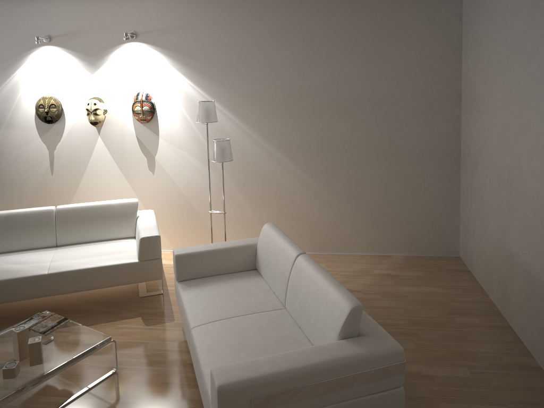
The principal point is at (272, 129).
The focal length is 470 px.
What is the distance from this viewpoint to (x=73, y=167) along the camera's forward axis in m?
5.18

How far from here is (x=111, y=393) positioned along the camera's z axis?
278 centimetres

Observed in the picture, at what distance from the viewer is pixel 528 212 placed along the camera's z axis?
10.1 ft

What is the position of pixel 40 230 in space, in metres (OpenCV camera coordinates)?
(-2.08, 0.91, 4.18)

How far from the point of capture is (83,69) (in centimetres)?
505

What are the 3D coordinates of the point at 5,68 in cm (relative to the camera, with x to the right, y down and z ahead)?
(-295, -68, 516)

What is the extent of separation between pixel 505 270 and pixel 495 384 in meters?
0.96

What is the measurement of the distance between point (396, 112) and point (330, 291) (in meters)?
2.63

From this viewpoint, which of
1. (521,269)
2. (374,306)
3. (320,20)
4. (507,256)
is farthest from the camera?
(320,20)

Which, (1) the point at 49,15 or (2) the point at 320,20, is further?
(1) the point at 49,15

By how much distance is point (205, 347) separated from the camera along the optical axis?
255 cm

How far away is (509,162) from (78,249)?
360 centimetres

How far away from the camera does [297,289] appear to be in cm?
277

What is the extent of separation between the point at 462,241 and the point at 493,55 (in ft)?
6.43

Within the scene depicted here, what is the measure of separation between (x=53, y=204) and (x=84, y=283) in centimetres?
184

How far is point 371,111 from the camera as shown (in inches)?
186

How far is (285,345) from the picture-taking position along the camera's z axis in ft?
8.28

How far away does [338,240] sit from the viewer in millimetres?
4892

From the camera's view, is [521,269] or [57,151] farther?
[57,151]

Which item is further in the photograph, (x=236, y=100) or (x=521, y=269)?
(x=236, y=100)

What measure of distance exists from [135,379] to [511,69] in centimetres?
327

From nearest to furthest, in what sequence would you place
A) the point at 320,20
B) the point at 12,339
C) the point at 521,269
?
the point at 12,339
the point at 521,269
the point at 320,20

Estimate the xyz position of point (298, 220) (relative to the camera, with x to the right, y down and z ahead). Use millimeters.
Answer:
(278, 965, 4926)
